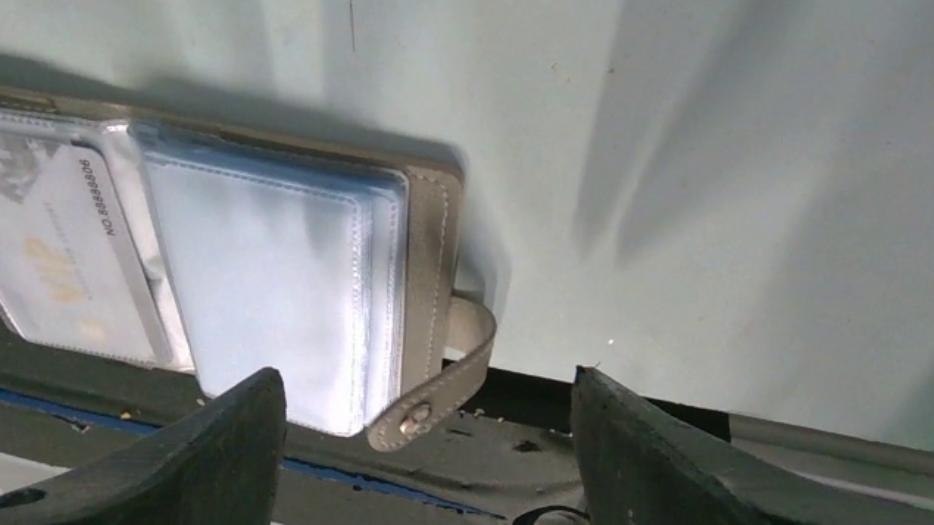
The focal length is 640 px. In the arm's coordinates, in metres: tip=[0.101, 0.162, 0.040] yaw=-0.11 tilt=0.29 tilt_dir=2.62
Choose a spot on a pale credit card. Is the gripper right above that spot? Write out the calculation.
Pale credit card: at (19, 187)
Going straight down, the gripper lands at: (457, 298)
Offset right in the picture ≈ -0.121 m
Offset up in the picture ≈ 0.021 m
Picture right, in the arm's axes = (cos(yaw), sin(yaw)) = (cos(-0.11), sin(-0.11)) = (0.994, -0.110)
Picture up, in the arm's axes = (-sin(yaw), cos(yaw)) = (0.110, 0.994)
Move = offset right × picture right + offset up × picture up = -0.121 × (0.994, -0.110) + 0.021 × (0.110, 0.994) = (-0.118, 0.034) m
Goal = tip + move = (0.101, 0.162) + (-0.118, 0.034) = (-0.017, 0.196) m
Length of the move = √((-0.118)² + 0.034²) = 0.123 m
Lined up (within 0.02 m)? 0.123 ≥ 0.02, so no
